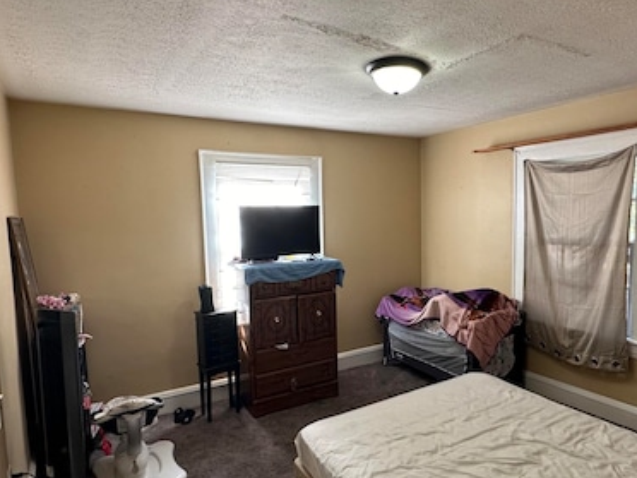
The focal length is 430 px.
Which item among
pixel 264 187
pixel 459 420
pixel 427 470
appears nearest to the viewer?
pixel 427 470

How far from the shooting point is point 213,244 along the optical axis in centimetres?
369

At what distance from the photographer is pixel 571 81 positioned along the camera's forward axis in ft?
8.58

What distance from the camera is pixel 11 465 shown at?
198 cm

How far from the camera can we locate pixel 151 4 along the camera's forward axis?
1.71m

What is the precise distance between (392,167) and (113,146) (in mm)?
2546

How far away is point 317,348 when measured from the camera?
3.58 metres

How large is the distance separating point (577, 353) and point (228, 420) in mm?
2691

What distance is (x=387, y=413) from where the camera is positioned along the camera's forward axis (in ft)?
7.43

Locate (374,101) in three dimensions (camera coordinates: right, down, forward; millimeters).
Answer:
(409, -954, 3057)

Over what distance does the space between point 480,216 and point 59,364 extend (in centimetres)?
339

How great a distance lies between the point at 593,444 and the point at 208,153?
3.23 m

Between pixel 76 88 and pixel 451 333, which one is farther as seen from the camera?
pixel 451 333

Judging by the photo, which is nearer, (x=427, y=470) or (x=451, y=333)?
(x=427, y=470)

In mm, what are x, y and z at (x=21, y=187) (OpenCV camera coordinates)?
(-1955, -330, 3071)

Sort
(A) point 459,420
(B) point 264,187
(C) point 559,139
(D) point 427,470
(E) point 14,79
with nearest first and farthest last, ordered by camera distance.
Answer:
(D) point 427,470, (A) point 459,420, (E) point 14,79, (C) point 559,139, (B) point 264,187

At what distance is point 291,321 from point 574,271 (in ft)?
7.25

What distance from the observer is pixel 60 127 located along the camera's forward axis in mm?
3176

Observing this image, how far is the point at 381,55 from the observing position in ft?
7.15

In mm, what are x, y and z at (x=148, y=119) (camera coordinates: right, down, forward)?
(-1264, -895, 3432)

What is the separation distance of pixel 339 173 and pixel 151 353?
2278 millimetres

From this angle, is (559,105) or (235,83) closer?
(235,83)

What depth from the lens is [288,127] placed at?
155 inches
